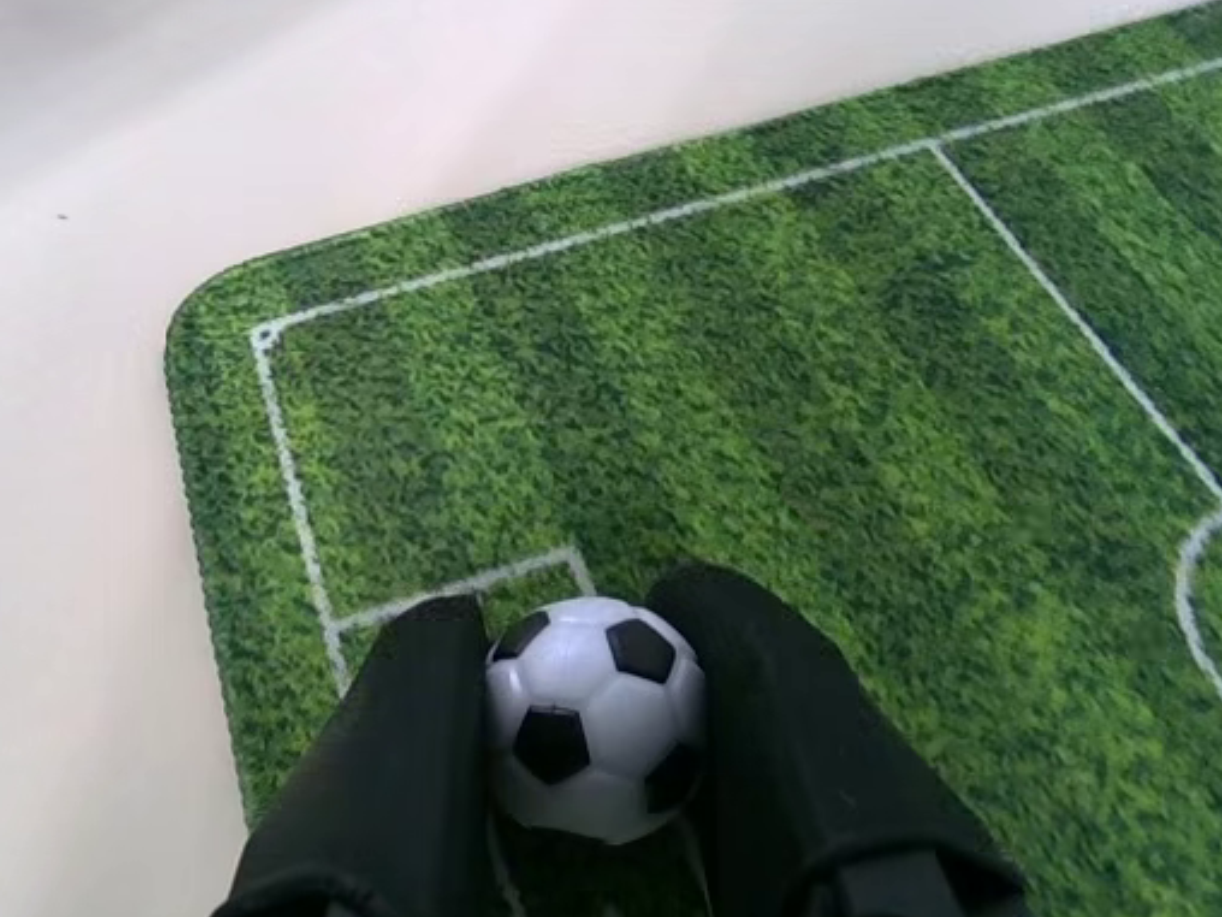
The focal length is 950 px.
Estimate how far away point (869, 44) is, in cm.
15.8
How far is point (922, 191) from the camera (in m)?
0.14
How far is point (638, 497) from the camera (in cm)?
11.4
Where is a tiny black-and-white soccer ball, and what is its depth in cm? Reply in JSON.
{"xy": [590, 716], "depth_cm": 8.0}
